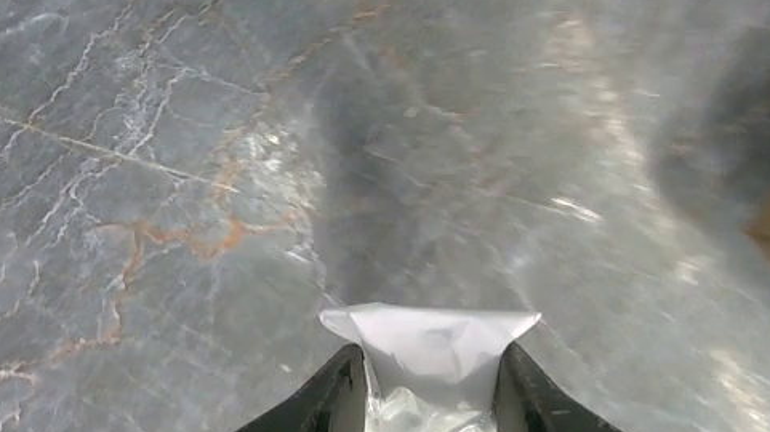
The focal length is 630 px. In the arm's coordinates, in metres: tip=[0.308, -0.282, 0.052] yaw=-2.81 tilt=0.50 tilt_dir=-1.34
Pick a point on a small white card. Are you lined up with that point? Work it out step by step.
Small white card: pixel (429, 426)
Where the gripper would land: (429, 357)
Gap right in the picture ≈ 0.000 m
Gap up in the picture ≈ -0.019 m
Picture right, in the arm's axes = (cos(yaw), sin(yaw)) = (cos(-2.81), sin(-2.81)) = (-0.946, -0.326)
Picture up, in the arm's axes = (-sin(yaw), cos(yaw)) = (0.326, -0.946)
Move = gap right × picture right + gap up × picture up = 0.000 × (-0.946, -0.326) + (-0.019) × (0.326, -0.946) = (-0.006, 0.018) m
New position = tip + move = (0.308, -0.282) + (-0.006, 0.018) = (0.302, -0.264) m
Length of the move = √((-0.006)² + 0.018²) = 0.019 m
Lined up (within 0.02 m)? 0.019 < 0.02, so yes
